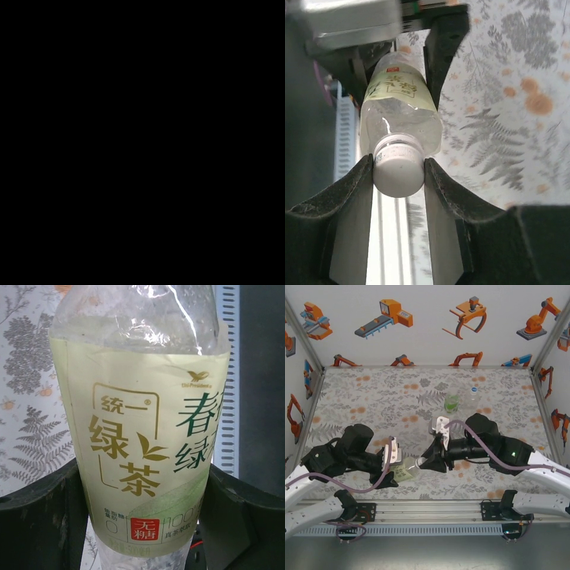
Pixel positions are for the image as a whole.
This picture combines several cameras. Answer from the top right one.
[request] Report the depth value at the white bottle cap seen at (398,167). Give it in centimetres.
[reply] about 12.3 cm
